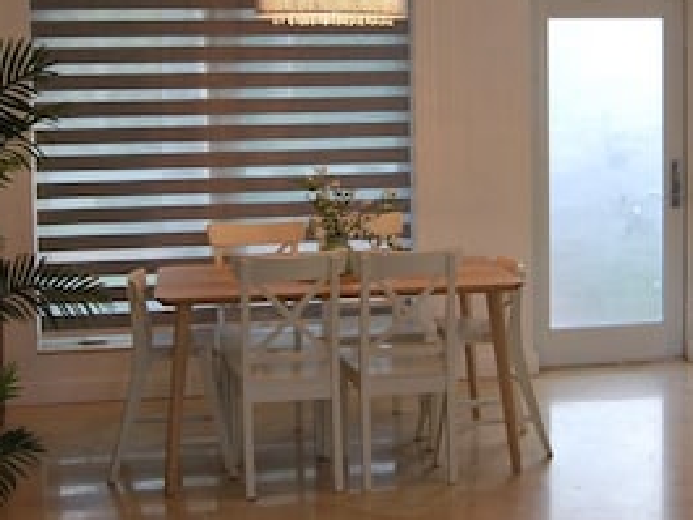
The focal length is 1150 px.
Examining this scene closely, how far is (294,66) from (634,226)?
207cm

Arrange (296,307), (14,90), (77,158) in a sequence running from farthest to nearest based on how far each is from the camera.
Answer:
(77,158), (296,307), (14,90)

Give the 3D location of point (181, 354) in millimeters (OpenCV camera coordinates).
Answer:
(-640, 361, 4619)

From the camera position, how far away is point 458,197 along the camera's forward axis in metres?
6.05

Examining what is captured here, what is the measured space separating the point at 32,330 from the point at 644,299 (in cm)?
325

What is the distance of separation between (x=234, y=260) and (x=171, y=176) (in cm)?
158

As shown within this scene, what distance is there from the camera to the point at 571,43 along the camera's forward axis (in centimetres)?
610

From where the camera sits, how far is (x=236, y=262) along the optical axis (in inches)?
170

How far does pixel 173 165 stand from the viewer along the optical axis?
230 inches

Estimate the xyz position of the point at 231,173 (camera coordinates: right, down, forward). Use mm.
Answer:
(-583, -444, 5900)

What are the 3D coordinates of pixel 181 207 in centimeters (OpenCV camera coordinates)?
(-83, -27, 590)

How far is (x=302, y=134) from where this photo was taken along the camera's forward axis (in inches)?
234

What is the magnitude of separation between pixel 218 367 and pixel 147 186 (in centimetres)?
127

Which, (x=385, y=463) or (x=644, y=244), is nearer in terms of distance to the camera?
(x=385, y=463)

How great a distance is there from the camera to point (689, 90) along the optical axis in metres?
6.18

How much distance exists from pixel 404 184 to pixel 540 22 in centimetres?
114

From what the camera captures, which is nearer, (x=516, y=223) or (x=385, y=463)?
(x=385, y=463)

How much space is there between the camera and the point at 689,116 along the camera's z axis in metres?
6.20

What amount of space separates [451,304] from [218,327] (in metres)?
1.03

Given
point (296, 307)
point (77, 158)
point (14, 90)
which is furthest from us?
point (77, 158)

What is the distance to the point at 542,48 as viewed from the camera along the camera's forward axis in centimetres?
605

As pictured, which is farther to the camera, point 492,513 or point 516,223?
point 516,223

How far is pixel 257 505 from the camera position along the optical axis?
445cm
